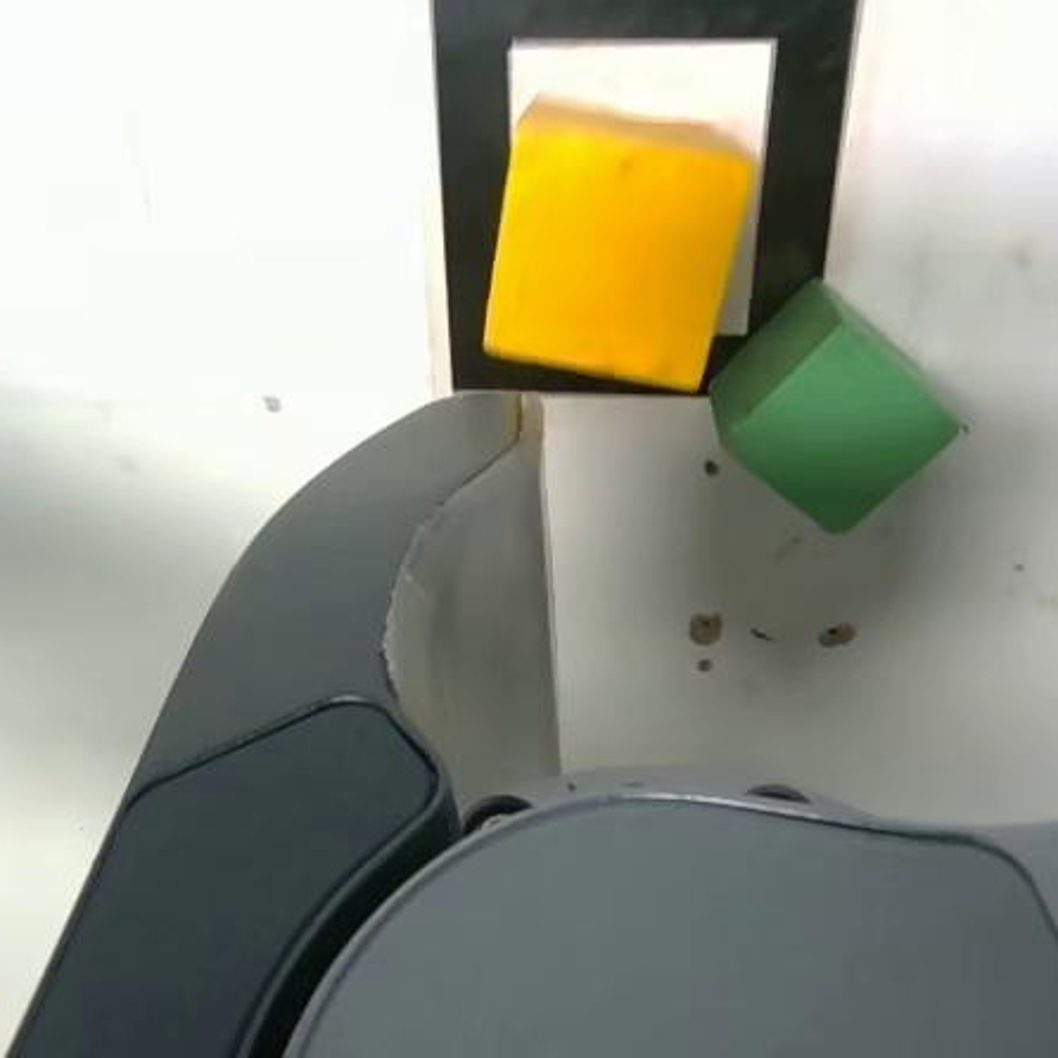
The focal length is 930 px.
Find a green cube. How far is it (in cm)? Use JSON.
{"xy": [829, 406], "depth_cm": 20.8}
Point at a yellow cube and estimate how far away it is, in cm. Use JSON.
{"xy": [617, 243], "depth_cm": 15.6}
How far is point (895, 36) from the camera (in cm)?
21.0
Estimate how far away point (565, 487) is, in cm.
27.1
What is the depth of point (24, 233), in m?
0.248
